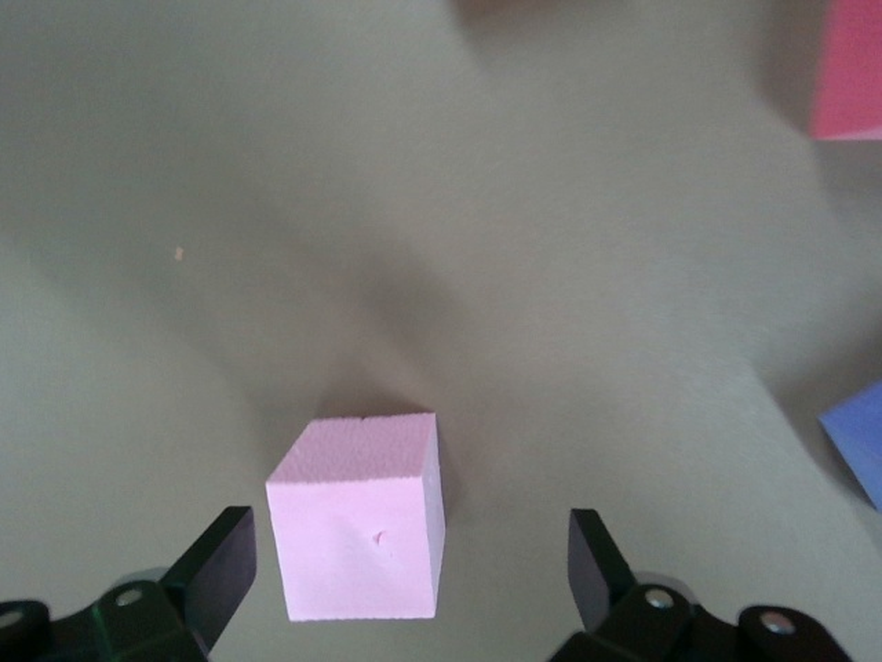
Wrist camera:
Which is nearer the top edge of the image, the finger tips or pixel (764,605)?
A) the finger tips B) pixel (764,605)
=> A) the finger tips
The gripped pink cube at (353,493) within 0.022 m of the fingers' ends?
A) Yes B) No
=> B) No
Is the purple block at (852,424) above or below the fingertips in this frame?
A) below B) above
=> B) above
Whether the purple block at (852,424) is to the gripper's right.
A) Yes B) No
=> A) Yes
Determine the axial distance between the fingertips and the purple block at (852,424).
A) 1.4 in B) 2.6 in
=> B) 2.6 in
